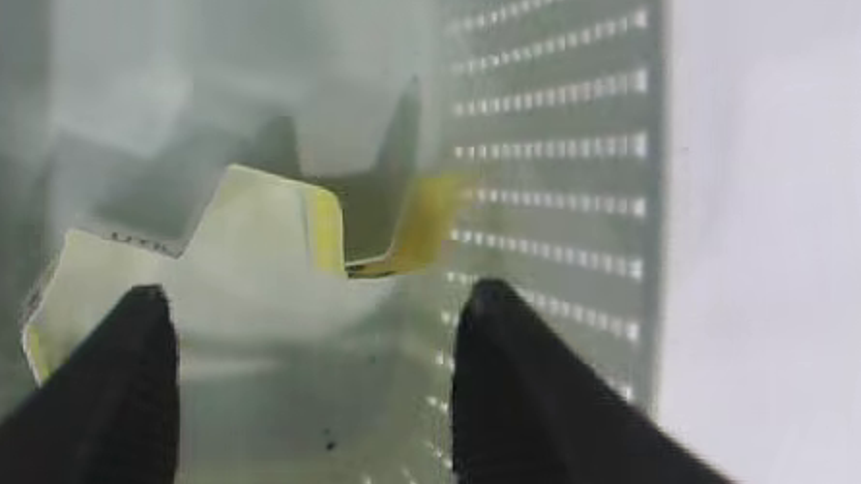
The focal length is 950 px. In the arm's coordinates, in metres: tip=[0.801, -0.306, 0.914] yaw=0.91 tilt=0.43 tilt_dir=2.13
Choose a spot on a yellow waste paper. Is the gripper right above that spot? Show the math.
Yellow waste paper: at (262, 235)
Where the gripper would land: (227, 196)
Gap right in the image ≈ 0.008 m
Gap up in the image ≈ -0.010 m
Image right, in the arm's axes = (cos(yaw), sin(yaw)) = (cos(0.91), sin(0.91)) = (0.614, 0.790)
Image up, in the arm's axes = (-sin(yaw), cos(yaw)) = (-0.790, 0.614)
Move = gap right × image right + gap up × image up = 0.008 × (0.614, 0.790) + (-0.010) × (-0.790, 0.614) = (0.013, 0.000) m
Target = tip + move = (0.801, -0.306) + (0.013, 0.000) = (0.814, -0.306) m
Distance to move = √(0.013² + 0.000²) = 0.013 m
Lined up (within 0.02 m)? 0.013 < 0.02, so yes
